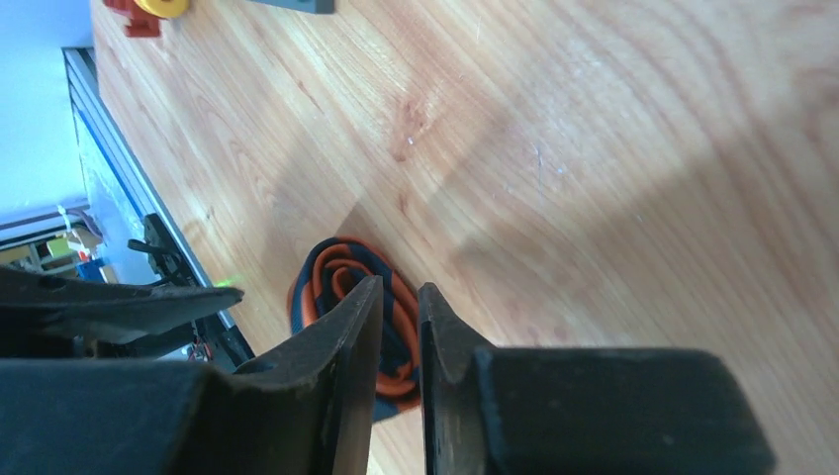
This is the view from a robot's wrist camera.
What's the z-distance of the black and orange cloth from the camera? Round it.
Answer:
The depth is 7 inches.
